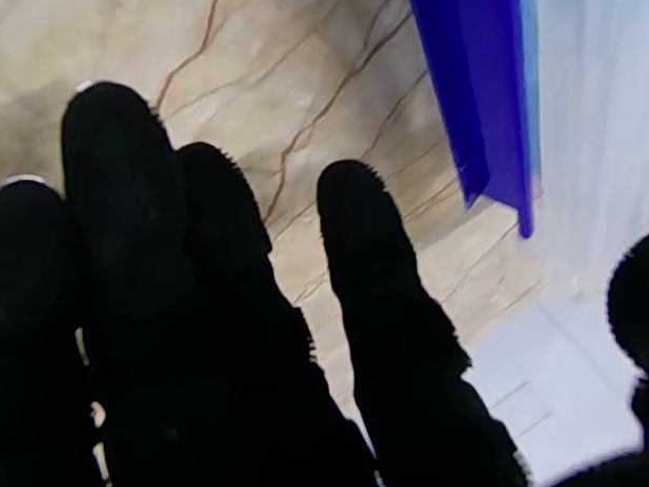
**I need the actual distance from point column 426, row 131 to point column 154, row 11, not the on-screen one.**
113 millimetres

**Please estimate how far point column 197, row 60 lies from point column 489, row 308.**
284 millimetres

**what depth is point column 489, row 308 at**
375 millimetres

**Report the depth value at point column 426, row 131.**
208 millimetres

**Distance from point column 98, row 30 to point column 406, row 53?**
92 millimetres

